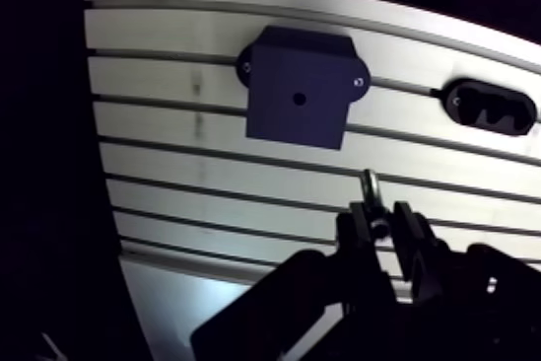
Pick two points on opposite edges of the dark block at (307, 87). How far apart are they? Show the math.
Real size ≈ 11.1 cm
Edge pixels: (238, 78), (362, 95)
Size in pixels = √((362 - 238)² + (95 - 78)²) = 125 px
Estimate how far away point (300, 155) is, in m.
0.38
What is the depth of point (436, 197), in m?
0.40
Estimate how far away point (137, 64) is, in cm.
32.7
